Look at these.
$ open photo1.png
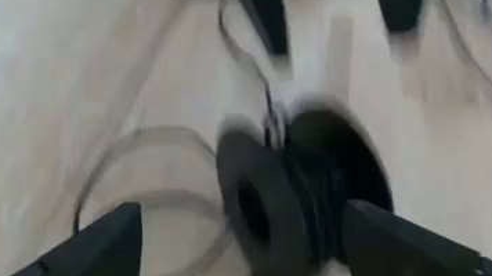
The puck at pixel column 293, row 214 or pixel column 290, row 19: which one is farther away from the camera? pixel column 290, row 19
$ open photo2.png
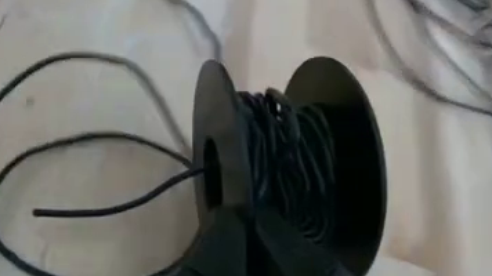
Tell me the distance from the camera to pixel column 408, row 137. 0.232 meters
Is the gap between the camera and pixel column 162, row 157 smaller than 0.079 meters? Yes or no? no
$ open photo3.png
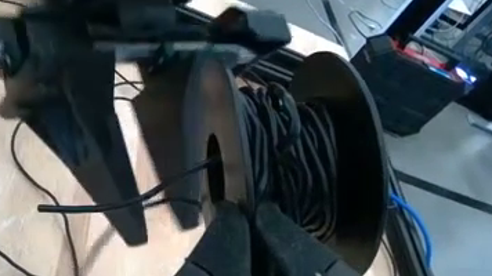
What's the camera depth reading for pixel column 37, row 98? 0.169 meters
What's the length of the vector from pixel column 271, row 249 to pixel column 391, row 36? 2.486 meters
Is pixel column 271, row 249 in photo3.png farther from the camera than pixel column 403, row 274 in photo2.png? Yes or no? no
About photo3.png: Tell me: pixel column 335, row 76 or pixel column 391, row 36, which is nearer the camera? pixel column 335, row 76
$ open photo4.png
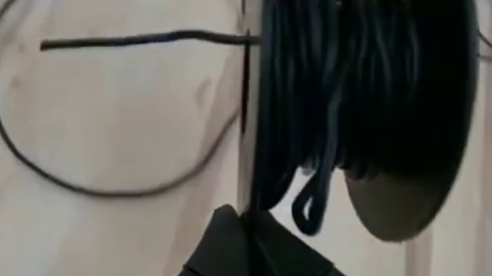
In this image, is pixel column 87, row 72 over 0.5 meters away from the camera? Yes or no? no
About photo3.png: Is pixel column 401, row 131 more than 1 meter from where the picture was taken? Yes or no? yes
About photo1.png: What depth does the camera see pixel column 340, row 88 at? 0.254 meters
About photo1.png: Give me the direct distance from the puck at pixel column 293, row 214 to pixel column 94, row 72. 0.143 meters
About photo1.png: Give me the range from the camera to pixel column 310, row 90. 0.250 meters
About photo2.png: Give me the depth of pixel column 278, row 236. 0.084 meters
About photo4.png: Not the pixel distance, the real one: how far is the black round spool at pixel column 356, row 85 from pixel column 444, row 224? 0.177 meters
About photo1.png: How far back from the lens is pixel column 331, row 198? 0.153 meters
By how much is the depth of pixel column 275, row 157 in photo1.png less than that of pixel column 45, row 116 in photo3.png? 0.024 meters
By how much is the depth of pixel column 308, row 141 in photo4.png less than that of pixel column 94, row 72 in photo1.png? 0.133 meters
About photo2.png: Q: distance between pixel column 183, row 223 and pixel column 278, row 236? 0.082 meters
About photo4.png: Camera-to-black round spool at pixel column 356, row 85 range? 0.100 meters
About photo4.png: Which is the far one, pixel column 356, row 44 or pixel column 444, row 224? pixel column 444, row 224
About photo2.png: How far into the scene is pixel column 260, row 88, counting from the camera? 0.207 meters
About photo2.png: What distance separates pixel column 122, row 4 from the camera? 0.198 meters
